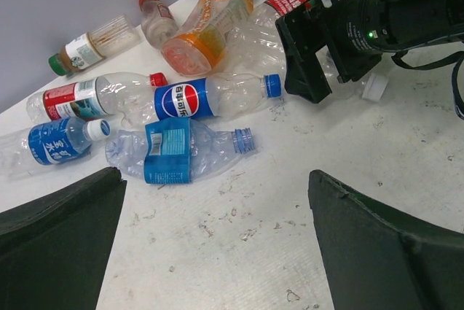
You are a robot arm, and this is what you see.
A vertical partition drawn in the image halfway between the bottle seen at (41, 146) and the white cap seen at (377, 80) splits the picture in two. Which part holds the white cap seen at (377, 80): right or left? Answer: Right
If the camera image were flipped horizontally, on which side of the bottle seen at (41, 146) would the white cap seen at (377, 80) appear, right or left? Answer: Left
